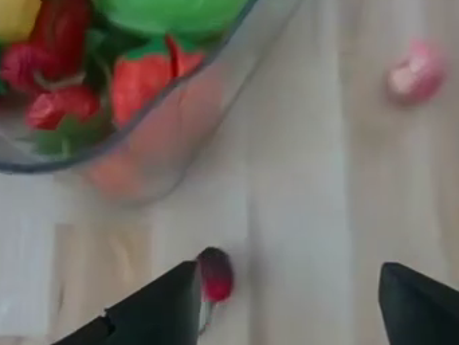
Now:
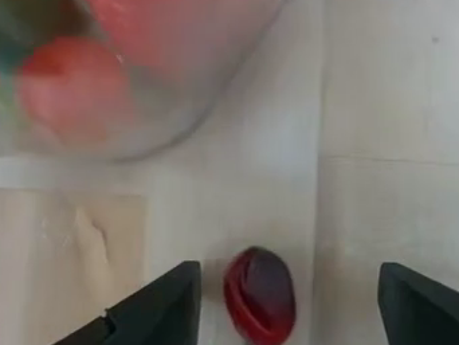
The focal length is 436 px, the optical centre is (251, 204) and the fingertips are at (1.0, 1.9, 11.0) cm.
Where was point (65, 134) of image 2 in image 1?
[106, 189]
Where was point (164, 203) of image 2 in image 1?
[161, 228]
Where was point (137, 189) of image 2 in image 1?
[146, 221]
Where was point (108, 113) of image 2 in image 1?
[130, 178]
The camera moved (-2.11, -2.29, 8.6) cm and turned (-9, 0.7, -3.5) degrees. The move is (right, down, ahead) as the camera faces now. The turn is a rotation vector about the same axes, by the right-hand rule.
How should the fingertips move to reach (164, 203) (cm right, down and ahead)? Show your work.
Same point in image 1: (161, 228)
Lens distortion: small
Corrected for the turn = (161, 228) rotated by (9, -0.7, 3.5) degrees = (156, 154)
Disparity in y = 154 - 203 = -49 px
Pixels from centre = 154 - 204 = -50 px
Depth = (focal length * move down - pixels from centre * move ahead) / disparity = (436 * (-2.29) - (-50) * 8.6) / (-49) = (-998.44 - (-430)) / (-49) = -568.44 / (-49) = 11.6 cm
Right of the camera = (x - centre x) * depth / focal length = (164 - 251) * 11.6 / 436 = -2.3 cm
Down from the camera = (y - centre y) * depth / focal length = (203 - 204) * 11.6 / 436 = 0.0 cm
From the fingertips = (right, down, depth) - fingertips = (-2.3, 0.0, 11.6) - (1.0, 1.9, 11.0) = (-3.3, -1.9, 0.6) cm
If I closed now, would that point be between the fingertips? maybe
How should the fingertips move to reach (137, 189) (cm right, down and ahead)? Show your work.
Same point in image 1: (146, 221)
Lens distortion: small
Corrected for the turn = (146, 221) rotated by (9, -0.7, 3.5) degrees = (141, 146)
Disparity in y = 146 - 189 = -43 px
Pixels from centre = 146 - 204 = -58 px
Depth = (focal length * move down - pixels from centre * move ahead) / disparity = (436 * (-2.29) - (-58) * 8.6) / (-43) = (-998.44 - (-498.8)) / (-43) = -499.64 / (-43) = 11.6 cm
Right of the camera = (x - centre x) * depth / focal length = (137 - 251) * 11.6 / 436 = -3.0 cm
Down from the camera = (y - centre y) * depth / focal length = (189 - 204) * 11.6 / 436 = -0.4 cm
From the fingertips = (right, down, depth) - fingertips = (-3.0, -0.4, 11.6) - (1.0, 1.9, 11.0) = (-4.0, -2.3, 0.6) cm
If I closed now, would that point be between the fingertips? no
